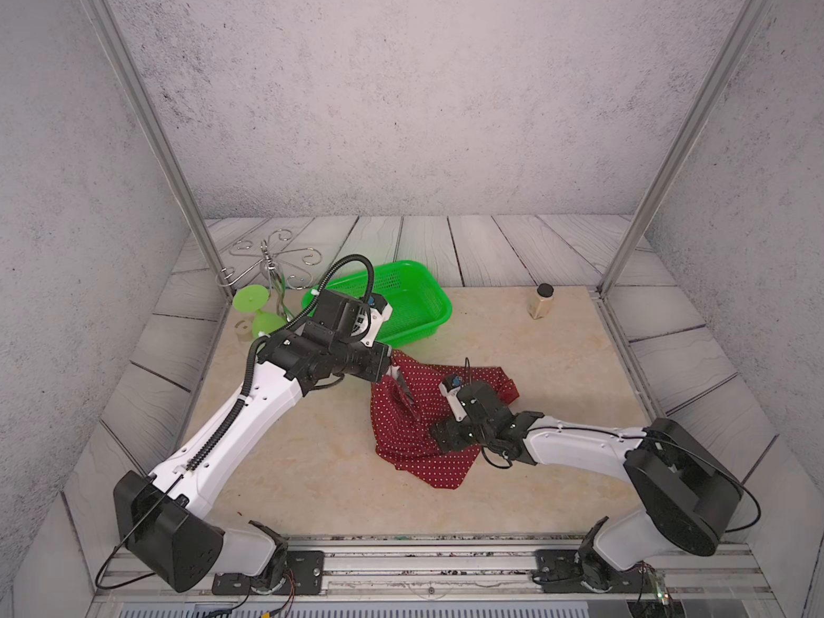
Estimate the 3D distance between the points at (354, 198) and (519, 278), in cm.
56.9
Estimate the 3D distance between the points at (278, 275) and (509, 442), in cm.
60.4
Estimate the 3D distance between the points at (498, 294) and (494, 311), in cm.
7.7
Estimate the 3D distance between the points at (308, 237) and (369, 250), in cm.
17.9
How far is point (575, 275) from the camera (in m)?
1.25
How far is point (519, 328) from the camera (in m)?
1.14
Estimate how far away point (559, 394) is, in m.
1.00
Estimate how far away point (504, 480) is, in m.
0.87
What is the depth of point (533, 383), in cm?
102.1
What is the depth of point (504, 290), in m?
1.24
